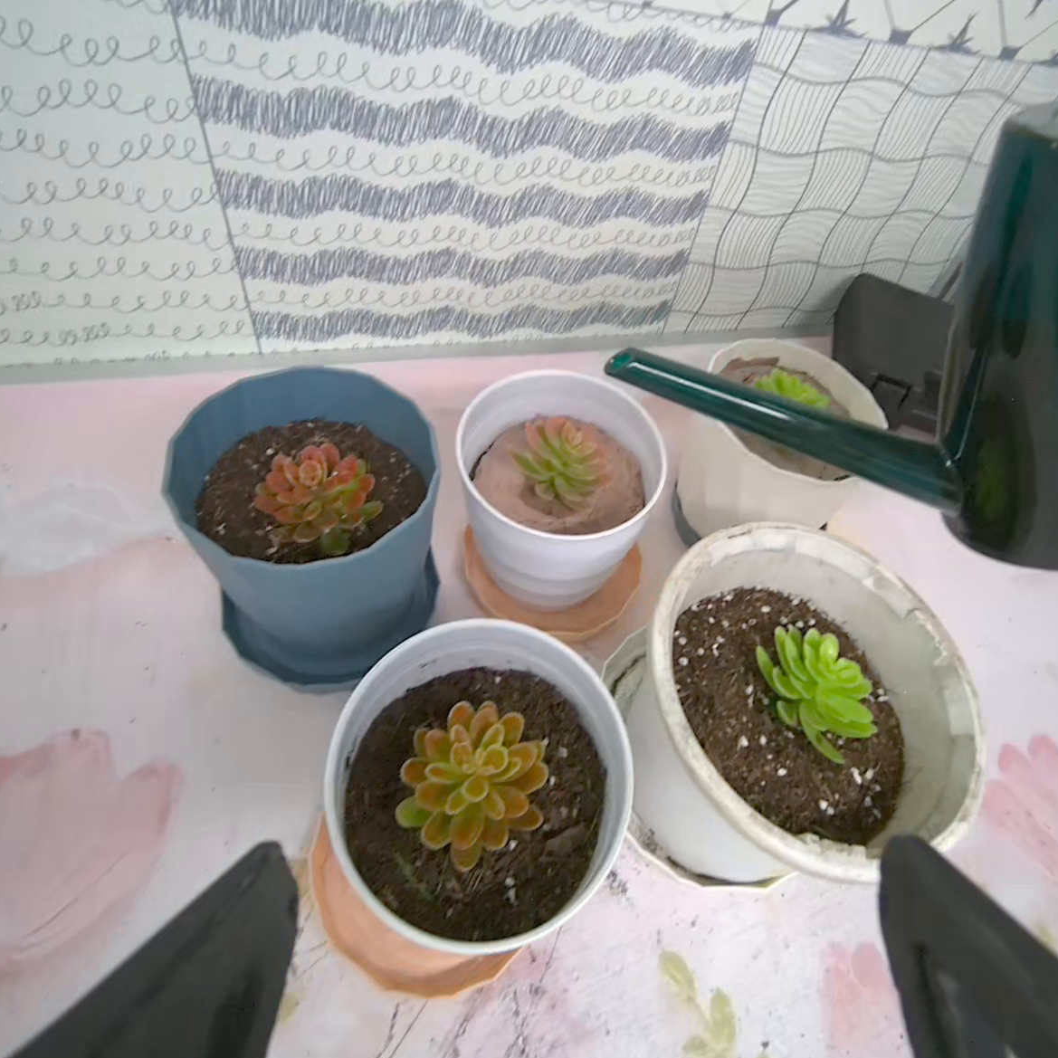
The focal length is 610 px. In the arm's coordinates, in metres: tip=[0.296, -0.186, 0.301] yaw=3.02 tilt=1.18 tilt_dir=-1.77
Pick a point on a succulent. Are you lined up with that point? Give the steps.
Succulent: pixel (475, 775)
Going straight down, the gripper lands at: (491, 1019)
Error right in the picture ≈ -0.020 m
Error up in the picture ≈ 0.070 m
Picture right, in the arm's axes = (cos(yaw), sin(yaw)) = (cos(3.02), sin(3.02)) = (-0.993, 0.121)
Picture up, in the arm's axes = (-sin(yaw), cos(yaw)) = (-0.121, -0.993)
Move = error right · picture right + error up · picture up = -0.020 · (-0.993, 0.121) + 0.070 · (-0.121, -0.993) = (0.011, -0.072) m
New position = tip + move = (0.296, -0.186) + (0.011, -0.072) = (0.307, -0.258) m
Length of the move = √(0.011² + (-0.072)²) = 0.073 m
Lined up (within 0.02 m)? 0.073 ≥ 0.02, so no
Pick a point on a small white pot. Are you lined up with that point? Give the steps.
Small white pot: pixel (891, 639)
Going straight down, the gripper lands at: (491, 1019)
Error right in the picture ≈ 0.198 m
Error up in the picture ≈ 0.150 m
Picture right, in the arm's axes = (cos(yaw), sin(yaw)) = (cos(3.02), sin(3.02)) = (-0.993, 0.121)
Picture up, in the arm's axes = (-sin(yaw), cos(yaw)) = (-0.121, -0.993)
Move = error right · picture right + error up · picture up = 0.198 · (-0.993, 0.121) + 0.150 · (-0.121, -0.993) = (-0.215, -0.125) m
New position = tip + move = (0.296, -0.186) + (-0.215, -0.125) = (0.081, -0.311) m
Length of the move = √((-0.215)² + (-0.125)²) = 0.249 m
Lined up (within 0.02 m)? 0.249 ≥ 0.02, so no
